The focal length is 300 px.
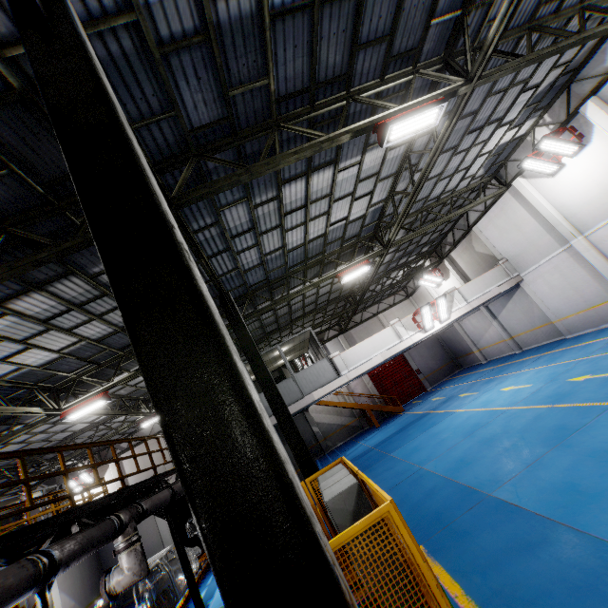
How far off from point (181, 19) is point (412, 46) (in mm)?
5182

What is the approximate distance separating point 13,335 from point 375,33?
38.5 feet

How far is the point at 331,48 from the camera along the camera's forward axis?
6035mm

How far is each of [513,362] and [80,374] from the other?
22522 mm

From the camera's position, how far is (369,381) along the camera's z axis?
26953 millimetres

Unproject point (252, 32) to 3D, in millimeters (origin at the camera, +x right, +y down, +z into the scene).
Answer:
(-873, -4572, 5125)

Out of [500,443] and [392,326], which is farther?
[392,326]

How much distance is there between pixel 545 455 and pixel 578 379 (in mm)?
4980

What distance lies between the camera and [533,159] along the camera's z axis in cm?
1303

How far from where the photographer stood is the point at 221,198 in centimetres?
797

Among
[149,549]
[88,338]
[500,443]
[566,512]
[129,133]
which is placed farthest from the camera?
[149,549]

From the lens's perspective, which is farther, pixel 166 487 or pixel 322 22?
pixel 166 487

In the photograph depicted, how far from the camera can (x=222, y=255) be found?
33.4 ft

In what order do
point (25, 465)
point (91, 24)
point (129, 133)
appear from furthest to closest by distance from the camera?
1. point (25, 465)
2. point (91, 24)
3. point (129, 133)

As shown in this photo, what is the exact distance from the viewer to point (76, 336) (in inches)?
388

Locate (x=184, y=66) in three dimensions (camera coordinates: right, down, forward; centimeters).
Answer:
(-198, -395, 505)

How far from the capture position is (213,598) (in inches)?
386

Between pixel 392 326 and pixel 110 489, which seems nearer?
pixel 392 326

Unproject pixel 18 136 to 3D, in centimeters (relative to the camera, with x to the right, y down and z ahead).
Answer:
(-445, -262, 474)

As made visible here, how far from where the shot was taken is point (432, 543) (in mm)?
6273

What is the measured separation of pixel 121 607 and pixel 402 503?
9855mm

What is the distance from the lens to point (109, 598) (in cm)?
639

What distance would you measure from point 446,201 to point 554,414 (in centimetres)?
1127
